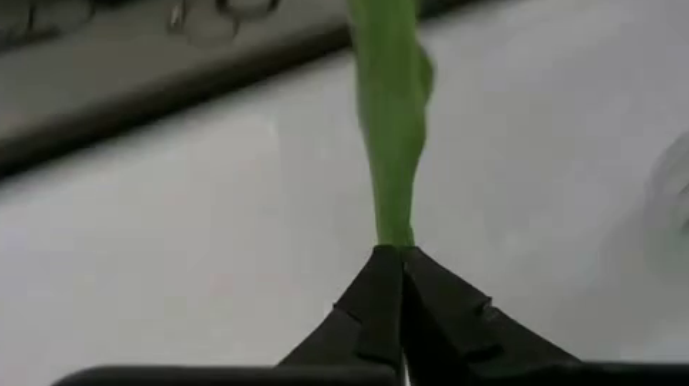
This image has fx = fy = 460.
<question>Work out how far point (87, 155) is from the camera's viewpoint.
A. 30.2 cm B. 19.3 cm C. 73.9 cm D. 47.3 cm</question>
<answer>A</answer>
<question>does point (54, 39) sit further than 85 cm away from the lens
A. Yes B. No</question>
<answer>A</answer>
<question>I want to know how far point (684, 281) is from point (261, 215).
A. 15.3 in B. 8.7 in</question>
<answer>B</answer>
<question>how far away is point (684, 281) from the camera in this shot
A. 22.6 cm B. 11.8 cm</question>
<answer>A</answer>
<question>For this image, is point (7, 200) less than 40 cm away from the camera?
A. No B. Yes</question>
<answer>B</answer>
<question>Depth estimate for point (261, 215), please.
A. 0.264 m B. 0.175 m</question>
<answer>A</answer>
